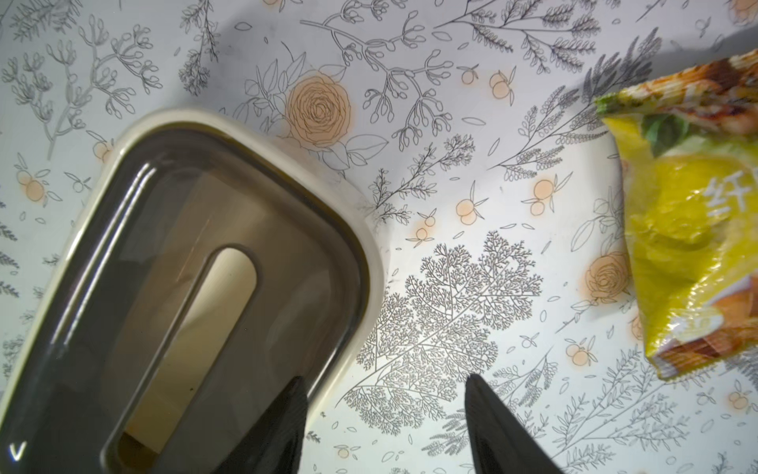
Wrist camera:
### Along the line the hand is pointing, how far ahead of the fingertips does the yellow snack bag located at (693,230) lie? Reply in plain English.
In the gripper's forward direction, the gap from the tips to the yellow snack bag located at (693,230) measures 2 in.

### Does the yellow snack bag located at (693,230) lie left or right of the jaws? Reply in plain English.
The yellow snack bag located at (693,230) lies to the gripper's right.

